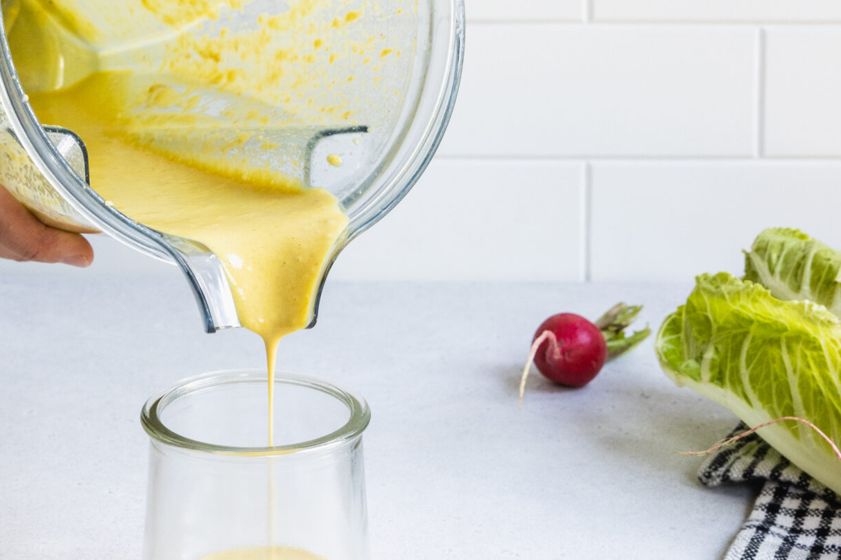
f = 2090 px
Q1. The glass jar at [254, 518] or the red radish, farther from camera?
A1. The red radish.

Q2. dist the glass jar at [254, 518] to the red radish at [580, 346] in cm?
A2. 24.6 cm.

Q3. Quick one: point [91, 486] or point [537, 225], which is farther out from the camera?
A3. Point [537, 225].

Q4. Which one is more in the foreground, point [161, 114] or point [544, 86]?
A4. Point [161, 114].

Q5. Not the pixel distance, the real one: how far is point [544, 86] from point [537, 225] in cm?
A5. 6.8 cm.

